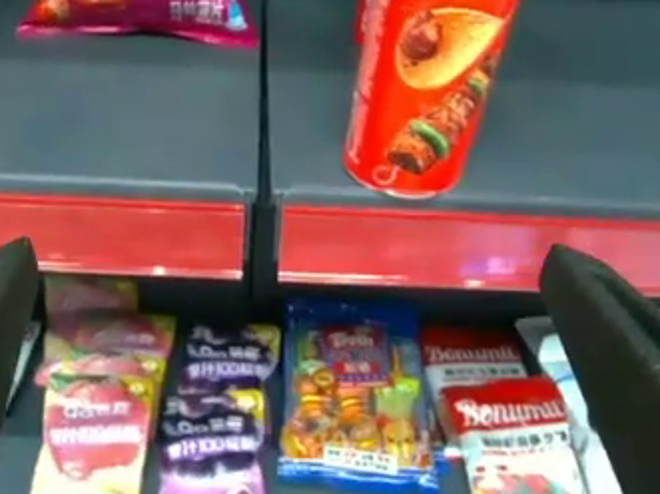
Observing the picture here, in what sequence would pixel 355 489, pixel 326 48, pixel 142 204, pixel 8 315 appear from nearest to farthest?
pixel 8 315, pixel 142 204, pixel 326 48, pixel 355 489

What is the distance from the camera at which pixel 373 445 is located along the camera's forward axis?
0.652 meters

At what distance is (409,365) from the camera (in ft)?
2.422

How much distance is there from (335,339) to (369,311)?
6.2 cm

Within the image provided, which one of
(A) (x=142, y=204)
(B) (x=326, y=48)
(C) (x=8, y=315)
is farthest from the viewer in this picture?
(B) (x=326, y=48)

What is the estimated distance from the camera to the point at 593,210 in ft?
1.110

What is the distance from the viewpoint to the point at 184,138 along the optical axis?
35.4 cm

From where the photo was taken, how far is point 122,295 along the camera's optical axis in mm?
755

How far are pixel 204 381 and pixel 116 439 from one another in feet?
0.389

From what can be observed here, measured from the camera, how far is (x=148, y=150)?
338mm

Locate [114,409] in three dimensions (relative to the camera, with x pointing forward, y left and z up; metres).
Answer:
(0.630, 0.218, -0.166)

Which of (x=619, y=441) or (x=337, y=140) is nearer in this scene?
(x=619, y=441)

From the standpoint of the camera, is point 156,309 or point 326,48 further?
point 156,309

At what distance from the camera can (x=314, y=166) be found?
13.75 inches

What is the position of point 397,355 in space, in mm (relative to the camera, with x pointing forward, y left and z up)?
(742, -76, -125)

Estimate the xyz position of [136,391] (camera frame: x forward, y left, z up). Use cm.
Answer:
(64.8, 20.0, -15.1)

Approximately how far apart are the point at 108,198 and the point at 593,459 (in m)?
0.595

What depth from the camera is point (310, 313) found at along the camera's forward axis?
0.759 metres

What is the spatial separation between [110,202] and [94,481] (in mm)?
399

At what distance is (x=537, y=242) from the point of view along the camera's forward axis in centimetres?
33.7

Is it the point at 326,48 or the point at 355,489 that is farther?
the point at 355,489

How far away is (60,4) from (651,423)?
0.447 m

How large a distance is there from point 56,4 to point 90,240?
0.213 metres
